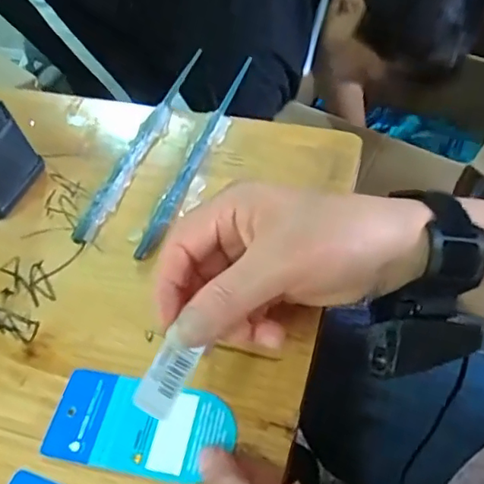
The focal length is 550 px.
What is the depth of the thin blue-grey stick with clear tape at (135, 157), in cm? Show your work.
Endpoints: (202, 51), (76, 243)
True size ≈ 17.9 cm
Size in pixels = √((202 − 76)² + (243 − 51)²) = 230 px
Depth = focal length × true size ÷ size in pixels = 550 × 17.9 ÷ 230 = 42.8 cm
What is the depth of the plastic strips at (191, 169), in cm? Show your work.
Endpoints: (251, 62), (136, 258)
True size ≈ 17.1 cm
Size in pixels = √((251 − 136)² + (258 − 62)²) = 227 px
Depth = focal length × true size ÷ size in pixels = 550 × 17.1 ÷ 227 = 41.4 cm
